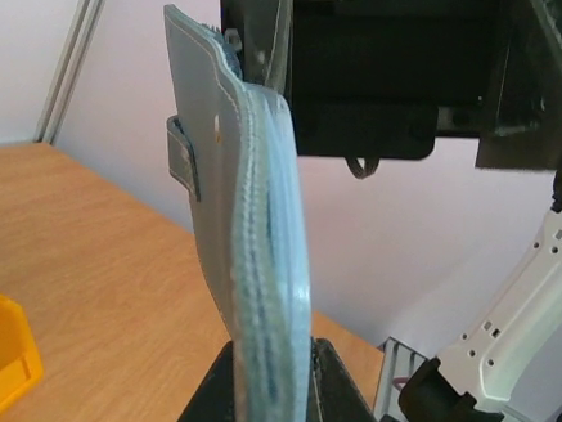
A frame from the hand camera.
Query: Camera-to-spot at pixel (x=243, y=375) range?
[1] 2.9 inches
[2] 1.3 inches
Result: 1
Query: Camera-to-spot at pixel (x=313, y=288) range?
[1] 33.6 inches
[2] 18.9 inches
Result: 1
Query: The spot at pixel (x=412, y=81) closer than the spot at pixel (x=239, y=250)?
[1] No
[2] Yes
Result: 1
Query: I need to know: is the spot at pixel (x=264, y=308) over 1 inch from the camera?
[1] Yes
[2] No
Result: 1
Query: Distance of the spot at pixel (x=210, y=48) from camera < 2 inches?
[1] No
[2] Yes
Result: 1
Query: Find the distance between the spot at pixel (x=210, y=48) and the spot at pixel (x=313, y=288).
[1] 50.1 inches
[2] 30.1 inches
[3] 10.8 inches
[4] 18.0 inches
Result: 2
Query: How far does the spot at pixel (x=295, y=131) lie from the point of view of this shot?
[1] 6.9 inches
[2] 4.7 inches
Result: 1
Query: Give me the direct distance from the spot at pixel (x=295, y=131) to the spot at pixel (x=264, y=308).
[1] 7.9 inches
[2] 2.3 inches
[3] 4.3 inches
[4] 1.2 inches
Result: 3
